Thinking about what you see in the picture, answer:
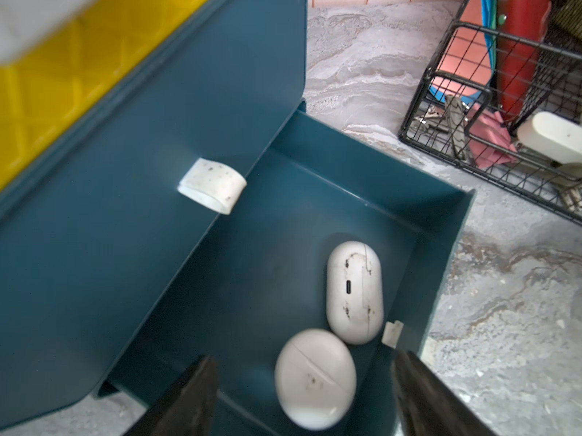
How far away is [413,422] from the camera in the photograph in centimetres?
7.1

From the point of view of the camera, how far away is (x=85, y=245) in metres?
0.073

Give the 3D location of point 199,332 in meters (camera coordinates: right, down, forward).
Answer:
(-0.065, 0.078, 0.179)

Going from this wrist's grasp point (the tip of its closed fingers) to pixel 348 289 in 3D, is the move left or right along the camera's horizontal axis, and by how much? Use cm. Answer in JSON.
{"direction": "right", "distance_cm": 3.4}

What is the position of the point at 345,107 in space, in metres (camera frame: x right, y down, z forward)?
(0.056, -0.106, 0.250)

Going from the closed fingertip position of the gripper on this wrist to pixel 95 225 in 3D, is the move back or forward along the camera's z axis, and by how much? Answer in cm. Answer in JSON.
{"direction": "back", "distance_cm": 2.1}

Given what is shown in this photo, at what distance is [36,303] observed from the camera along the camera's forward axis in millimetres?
68

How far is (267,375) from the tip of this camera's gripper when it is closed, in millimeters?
91

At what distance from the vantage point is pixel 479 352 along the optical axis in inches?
6.46

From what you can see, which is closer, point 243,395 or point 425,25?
point 243,395

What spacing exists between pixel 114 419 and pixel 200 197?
6.80 inches

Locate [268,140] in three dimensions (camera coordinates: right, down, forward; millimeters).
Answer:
(-12, -38, 131)

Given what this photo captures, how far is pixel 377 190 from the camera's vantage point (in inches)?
7.51

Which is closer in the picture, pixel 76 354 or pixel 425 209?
pixel 76 354

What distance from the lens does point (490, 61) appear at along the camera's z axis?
191 mm

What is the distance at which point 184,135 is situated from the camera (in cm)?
8.6

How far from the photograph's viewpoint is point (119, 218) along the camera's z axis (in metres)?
0.079

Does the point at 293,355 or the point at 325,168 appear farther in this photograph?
the point at 325,168

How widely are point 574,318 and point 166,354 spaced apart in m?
0.298

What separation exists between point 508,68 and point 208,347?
30.6 centimetres

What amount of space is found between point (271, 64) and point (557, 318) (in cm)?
25.3

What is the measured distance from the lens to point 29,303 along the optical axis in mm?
66

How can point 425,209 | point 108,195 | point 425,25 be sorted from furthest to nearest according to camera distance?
point 425,25 > point 425,209 > point 108,195

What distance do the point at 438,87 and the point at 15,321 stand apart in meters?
0.288

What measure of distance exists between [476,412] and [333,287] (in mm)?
121

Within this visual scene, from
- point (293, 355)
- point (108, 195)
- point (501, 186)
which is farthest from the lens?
point (501, 186)

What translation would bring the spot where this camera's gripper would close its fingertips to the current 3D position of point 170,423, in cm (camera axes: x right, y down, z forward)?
(-3.5, -0.6, -3.4)
